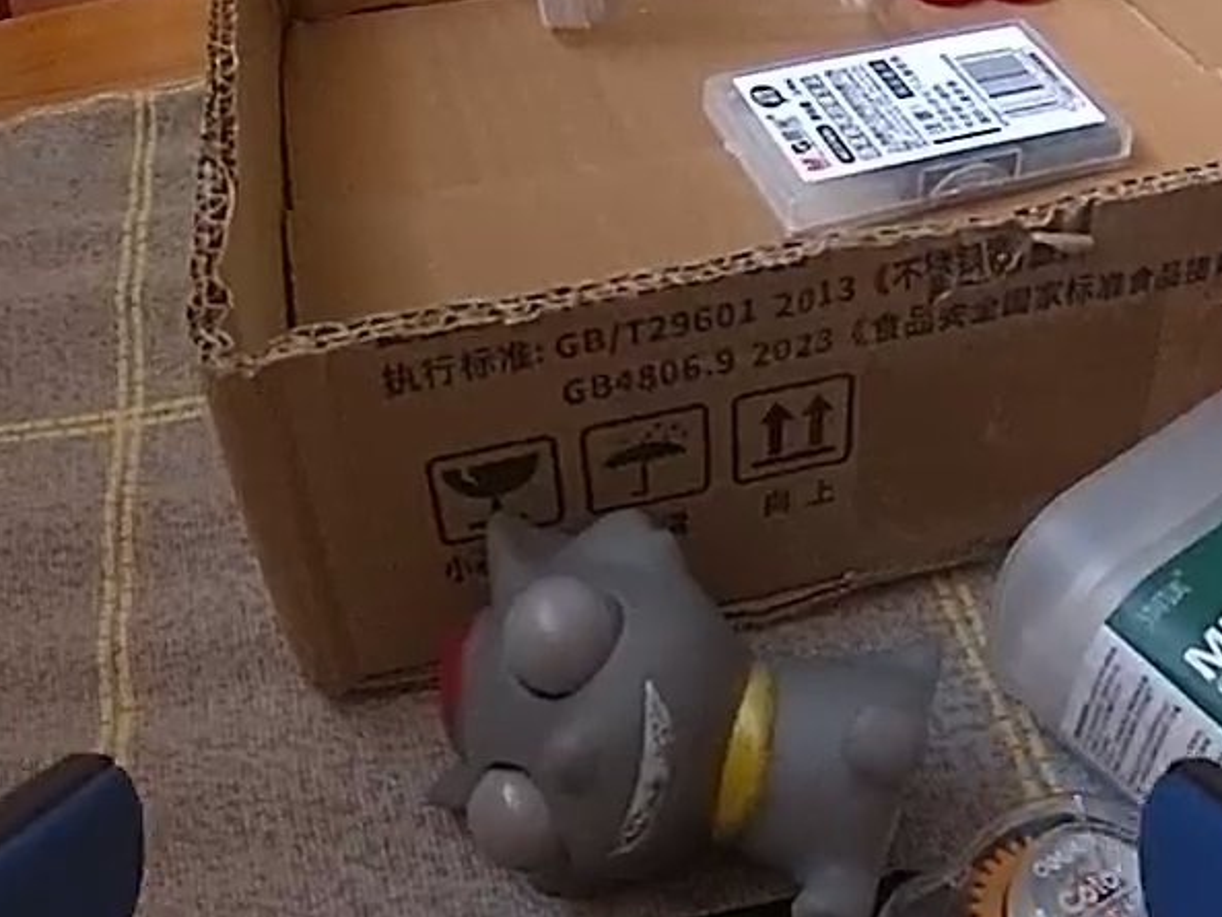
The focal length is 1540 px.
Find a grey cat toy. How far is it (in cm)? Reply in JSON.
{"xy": [619, 730], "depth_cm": 20.7}
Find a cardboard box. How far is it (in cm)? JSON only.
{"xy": [481, 256], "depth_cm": 33.3}
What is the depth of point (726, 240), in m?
0.333
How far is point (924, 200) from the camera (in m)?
0.342
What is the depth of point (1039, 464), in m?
0.268
